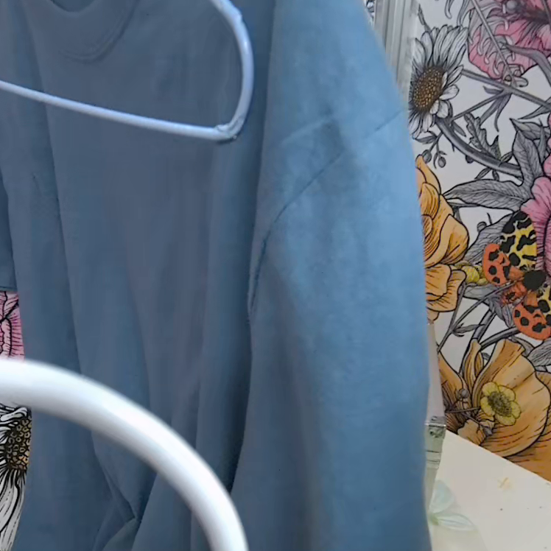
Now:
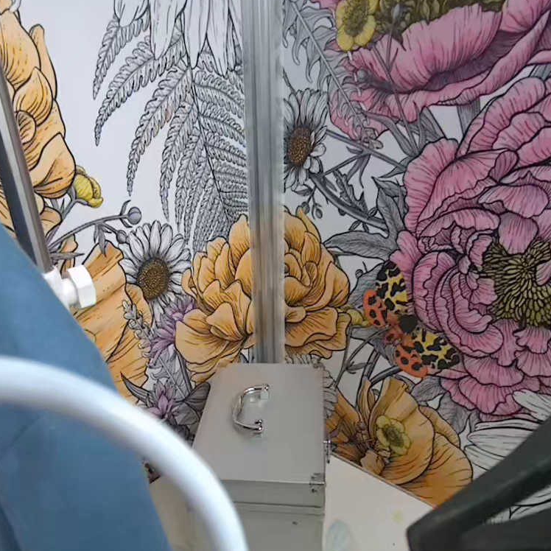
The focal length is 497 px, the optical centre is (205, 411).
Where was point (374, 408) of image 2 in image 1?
[481, 374]
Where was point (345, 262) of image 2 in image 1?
[466, 214]
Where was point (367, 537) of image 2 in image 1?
[471, 501]
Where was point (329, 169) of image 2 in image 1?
[460, 113]
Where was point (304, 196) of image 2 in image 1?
[427, 144]
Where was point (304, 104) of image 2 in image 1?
[439, 43]
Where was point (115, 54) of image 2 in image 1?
out of view
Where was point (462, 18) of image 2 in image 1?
out of view
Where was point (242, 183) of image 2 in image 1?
hidden
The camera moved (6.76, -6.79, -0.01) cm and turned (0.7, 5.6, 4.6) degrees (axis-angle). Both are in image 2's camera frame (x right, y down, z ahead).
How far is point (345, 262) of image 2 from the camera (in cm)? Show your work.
In image 1: (466, 214)
Lens distortion: small, but non-square pixels can throw off triangulation
Depth ≈ 71.6 cm
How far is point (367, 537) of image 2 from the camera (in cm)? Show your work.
In image 1: (471, 501)
Lens distortion: small, but non-square pixels can throw off triangulation
Depth ≈ 67.1 cm
